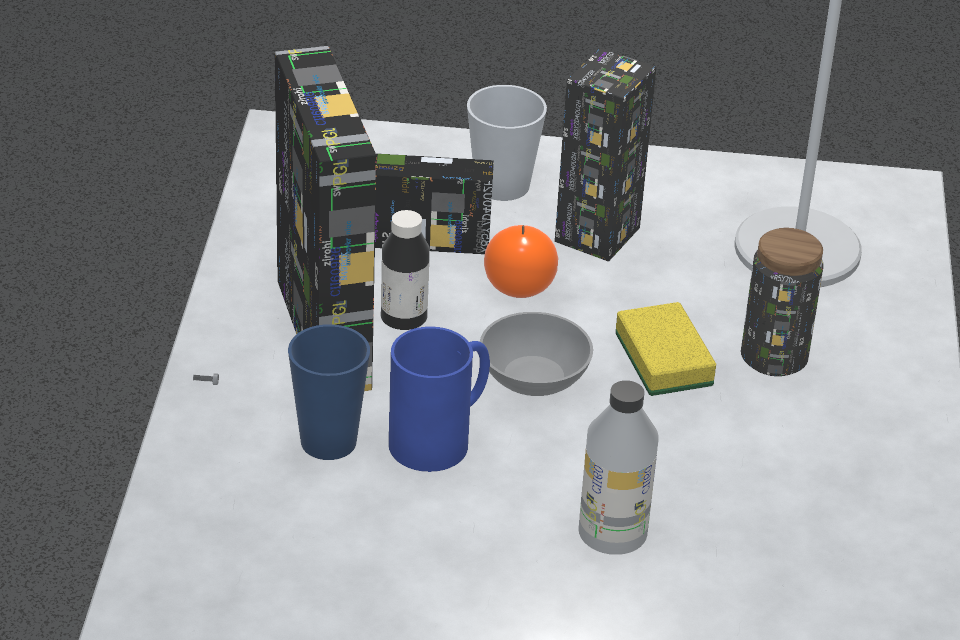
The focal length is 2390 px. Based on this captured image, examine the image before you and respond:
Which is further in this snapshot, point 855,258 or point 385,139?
point 385,139

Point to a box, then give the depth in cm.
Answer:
(604, 153), 246.6 cm

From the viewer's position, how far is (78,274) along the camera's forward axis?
12.169ft

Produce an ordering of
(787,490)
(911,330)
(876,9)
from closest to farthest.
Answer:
(787,490) → (911,330) → (876,9)

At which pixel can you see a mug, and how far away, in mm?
(433, 397), 2210 mm

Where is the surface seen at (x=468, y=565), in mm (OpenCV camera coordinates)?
(-10, 223, 2168)

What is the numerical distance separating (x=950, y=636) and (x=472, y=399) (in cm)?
50.5

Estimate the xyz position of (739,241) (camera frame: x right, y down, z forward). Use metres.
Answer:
(0.278, -0.084, 2.557)

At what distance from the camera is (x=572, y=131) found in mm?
2472

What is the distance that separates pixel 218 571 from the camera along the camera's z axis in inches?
84.58

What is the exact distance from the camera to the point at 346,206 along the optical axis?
7.253 feet

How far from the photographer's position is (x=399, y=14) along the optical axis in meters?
4.37

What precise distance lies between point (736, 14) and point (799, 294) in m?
2.16

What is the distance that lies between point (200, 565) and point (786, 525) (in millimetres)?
543

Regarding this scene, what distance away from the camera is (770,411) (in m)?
2.36

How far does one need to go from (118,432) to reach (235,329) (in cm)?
104.3

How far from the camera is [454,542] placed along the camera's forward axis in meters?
2.19

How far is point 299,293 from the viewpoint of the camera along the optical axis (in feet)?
7.78

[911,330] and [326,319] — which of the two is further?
[911,330]
